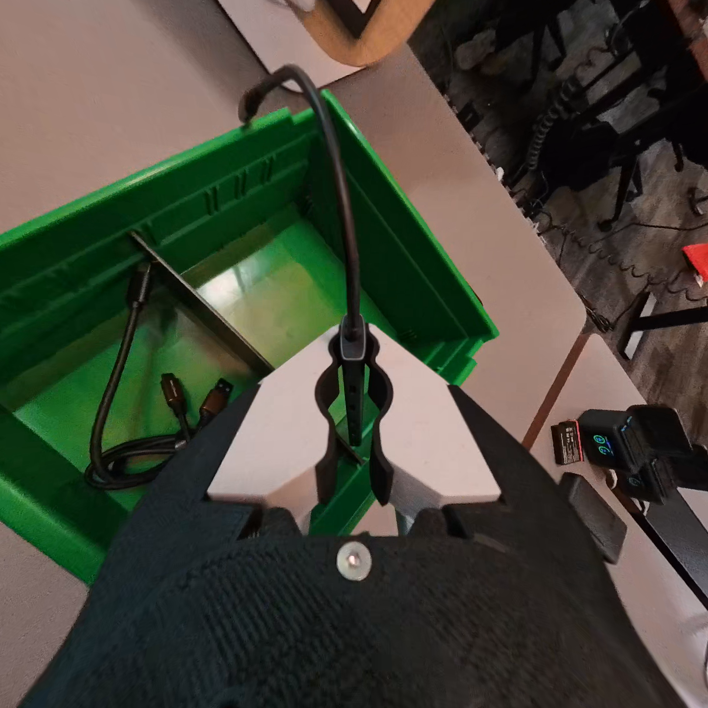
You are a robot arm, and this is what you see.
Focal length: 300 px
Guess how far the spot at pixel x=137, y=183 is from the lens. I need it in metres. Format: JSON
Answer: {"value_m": 0.146}
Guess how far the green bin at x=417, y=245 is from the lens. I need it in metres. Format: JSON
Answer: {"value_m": 0.227}
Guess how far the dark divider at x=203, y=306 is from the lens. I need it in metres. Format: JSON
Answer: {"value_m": 0.184}
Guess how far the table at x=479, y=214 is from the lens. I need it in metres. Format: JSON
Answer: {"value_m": 0.386}
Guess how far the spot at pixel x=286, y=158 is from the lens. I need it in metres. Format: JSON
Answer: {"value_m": 0.218}
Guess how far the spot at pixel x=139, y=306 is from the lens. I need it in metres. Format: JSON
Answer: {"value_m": 0.180}
